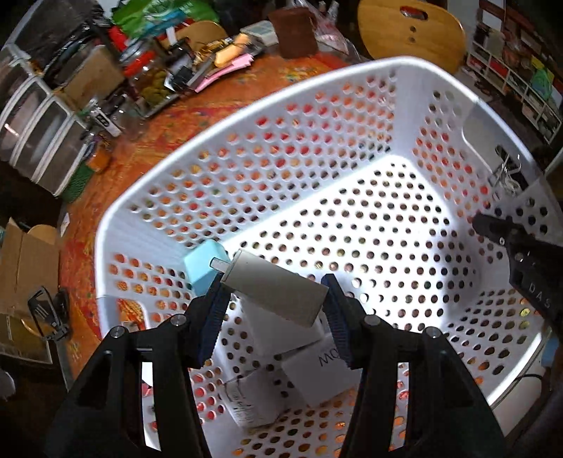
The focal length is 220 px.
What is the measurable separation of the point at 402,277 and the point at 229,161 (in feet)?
0.60

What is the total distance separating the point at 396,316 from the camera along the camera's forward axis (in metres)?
0.16

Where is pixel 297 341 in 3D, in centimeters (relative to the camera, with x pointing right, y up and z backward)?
(1.9, -10.3, -16.8)

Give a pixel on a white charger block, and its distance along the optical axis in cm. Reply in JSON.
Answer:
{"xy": [274, 291], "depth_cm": 10.3}

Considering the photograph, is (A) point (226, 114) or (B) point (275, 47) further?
(B) point (275, 47)

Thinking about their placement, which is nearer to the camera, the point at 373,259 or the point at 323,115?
the point at 323,115

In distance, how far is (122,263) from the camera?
135 mm

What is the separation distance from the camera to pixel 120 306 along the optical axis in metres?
0.26

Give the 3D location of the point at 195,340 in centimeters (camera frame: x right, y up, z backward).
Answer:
(-3.0, -4.4, -6.8)

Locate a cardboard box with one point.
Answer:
(21, 268)

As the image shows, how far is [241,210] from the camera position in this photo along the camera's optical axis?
0.20 m

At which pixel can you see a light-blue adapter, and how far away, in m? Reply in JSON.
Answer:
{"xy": [201, 268], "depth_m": 0.197}

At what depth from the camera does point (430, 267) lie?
6.59 inches

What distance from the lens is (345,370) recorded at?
0.477 ft

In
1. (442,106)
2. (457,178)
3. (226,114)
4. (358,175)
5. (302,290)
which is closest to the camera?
(302,290)

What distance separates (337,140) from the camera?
178 mm

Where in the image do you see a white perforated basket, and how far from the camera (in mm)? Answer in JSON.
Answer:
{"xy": [246, 116], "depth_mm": 130}

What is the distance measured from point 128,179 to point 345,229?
0.41 meters

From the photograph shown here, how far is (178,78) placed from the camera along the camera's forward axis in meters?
0.37

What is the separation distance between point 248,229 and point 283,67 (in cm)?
35.9

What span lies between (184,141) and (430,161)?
0.37m
